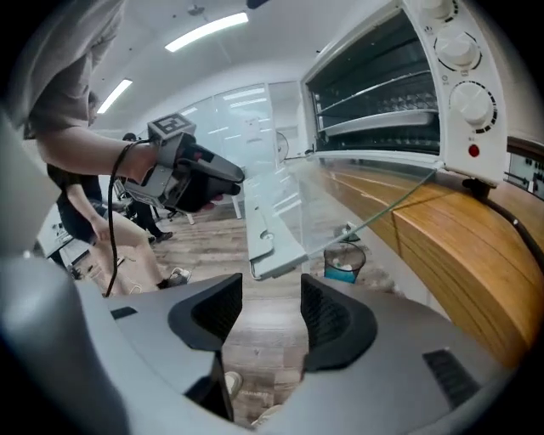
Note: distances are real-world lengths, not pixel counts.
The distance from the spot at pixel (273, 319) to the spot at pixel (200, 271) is 79.5 cm.
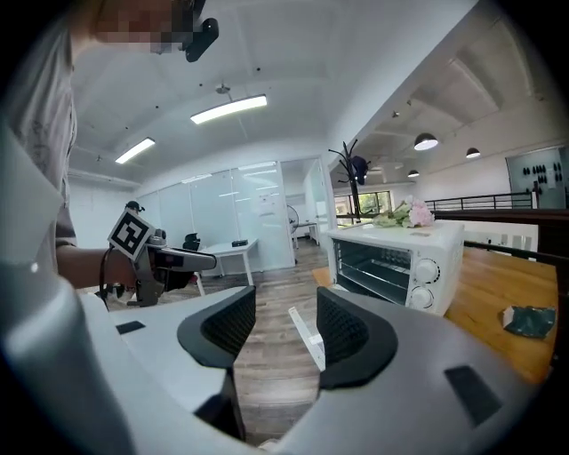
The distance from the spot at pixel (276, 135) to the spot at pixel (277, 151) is 42.4 cm.
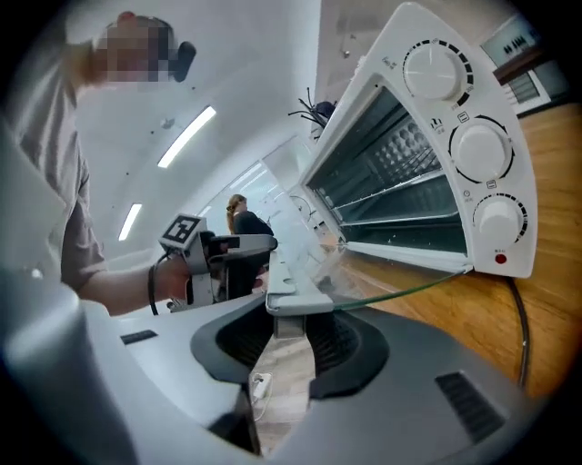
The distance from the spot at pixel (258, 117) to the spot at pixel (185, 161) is 193.3 cm.
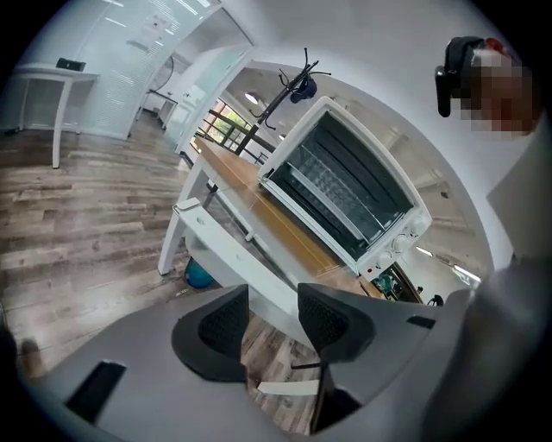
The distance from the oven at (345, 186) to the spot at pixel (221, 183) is 30.4 cm.
